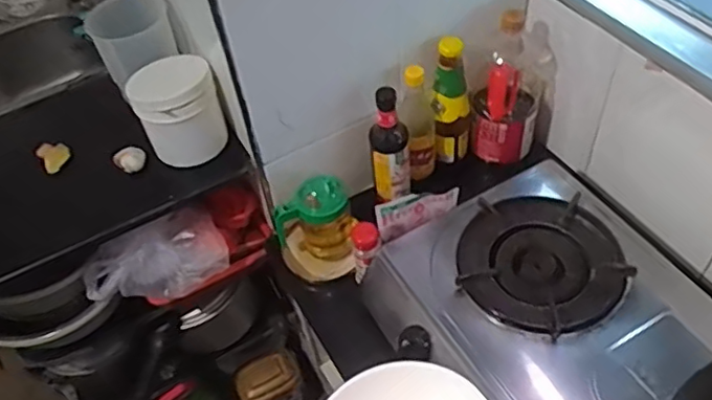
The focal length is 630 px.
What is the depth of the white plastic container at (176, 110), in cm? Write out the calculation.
Opposite edges: (157, 60), (207, 162)
Real size: about 18.0 cm
Size in pixels = sqrt((207 - 157)^2 + (162 - 60)^2) = 114 px
Distance from the camera = focal length * real size / size in pixels = 630 * 18.0 / 114 = 99.5 cm
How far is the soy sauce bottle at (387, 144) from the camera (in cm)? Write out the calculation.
Opposite edges: (387, 85), (391, 200)
Real size: about 18.5 cm
Size in pixels = sqrt((391 - 387)^2 + (200 - 85)^2) = 115 px
Distance from the camera = focal length * real size / size in pixels = 630 * 18.5 / 115 = 101.3 cm
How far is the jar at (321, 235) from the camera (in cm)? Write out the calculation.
Opposite edges: (317, 175), (317, 282)
Real size: about 17.4 cm
Size in pixels = 282 - 175 = 107 px
Distance from the camera = focal length * real size / size in pixels = 630 * 17.4 / 107 = 102.4 cm
